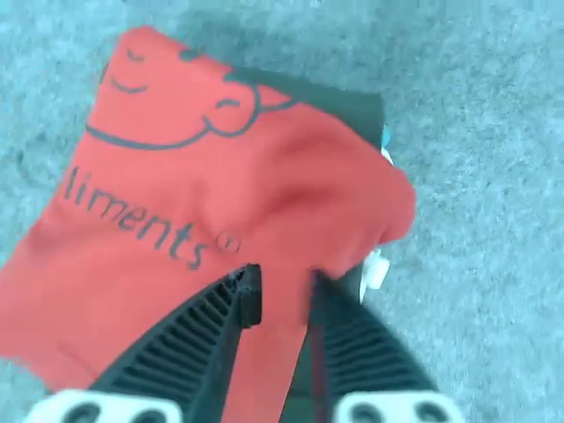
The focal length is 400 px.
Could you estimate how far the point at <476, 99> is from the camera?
27.1 centimetres
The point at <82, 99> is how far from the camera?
23.8 centimetres
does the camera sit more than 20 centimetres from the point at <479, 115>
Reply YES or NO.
YES
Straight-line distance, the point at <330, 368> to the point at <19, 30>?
26.1 centimetres
